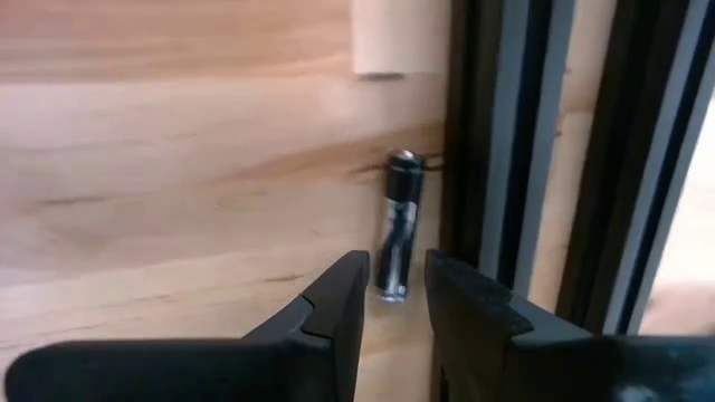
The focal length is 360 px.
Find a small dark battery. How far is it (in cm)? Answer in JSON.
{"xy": [406, 163], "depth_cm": 10.0}
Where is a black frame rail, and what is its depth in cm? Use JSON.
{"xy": [659, 68], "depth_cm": 10.5}
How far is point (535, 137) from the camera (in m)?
0.096
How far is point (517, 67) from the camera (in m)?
0.089
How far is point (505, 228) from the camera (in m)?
0.106
